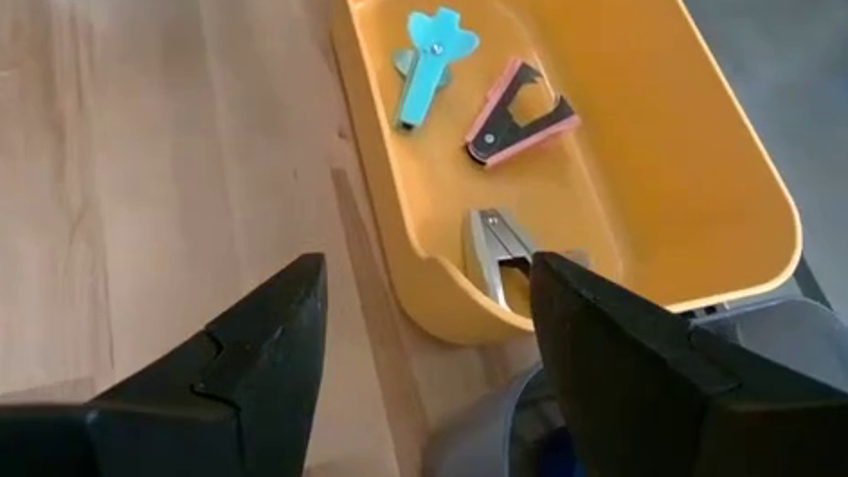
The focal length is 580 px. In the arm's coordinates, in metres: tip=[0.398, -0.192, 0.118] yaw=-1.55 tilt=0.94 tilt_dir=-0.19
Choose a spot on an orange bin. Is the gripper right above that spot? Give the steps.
Orange bin: pixel (695, 175)
Where the gripper would land: (319, 396)
Offset right in the picture ≈ 0.144 m
Offset up in the picture ≈ 0.085 m
Picture right, in the arm's axes = (cos(yaw), sin(yaw)) = (cos(-1.55), sin(-1.55)) = (0.021, -1.000)
Picture up, in the arm's axes = (-sin(yaw), cos(yaw)) = (1.000, 0.021)
Move = offset right × picture right + offset up × picture up = 0.144 × (0.021, -1.000) + 0.085 × (1.000, 0.021) = (0.088, -0.142) m
Goal = tip + move = (0.398, -0.192) + (0.088, -0.142) = (0.486, -0.334) m
Distance to move = √(0.088² + (-0.142)²) = 0.167 m
Lined up (within 0.02 m)? 0.167 ≥ 0.02, so no
